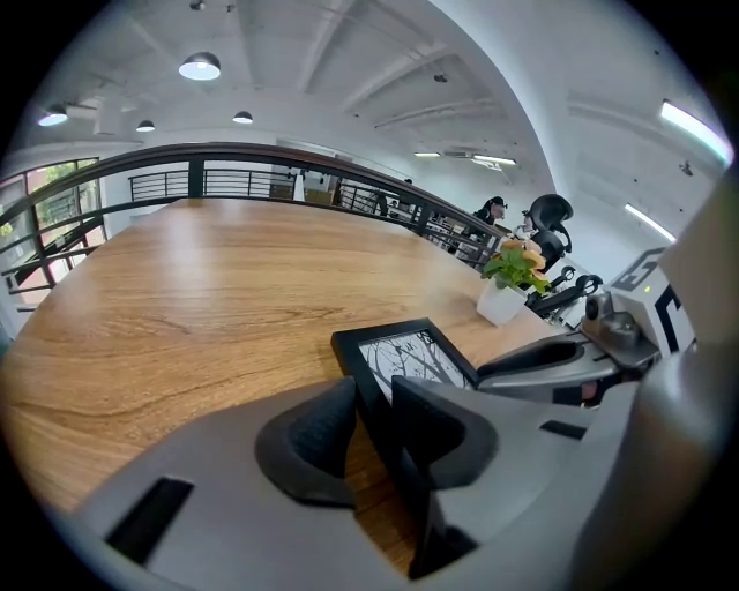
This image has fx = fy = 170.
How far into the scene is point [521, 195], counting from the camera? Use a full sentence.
By my estimate, point [521, 195] is 3.290 m from the camera.
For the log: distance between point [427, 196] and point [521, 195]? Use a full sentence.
The straight-line distance between point [427, 196] and point [521, 195] is 4.665 m.
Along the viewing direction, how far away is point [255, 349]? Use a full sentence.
By my estimate, point [255, 349] is 0.113 m from the camera.
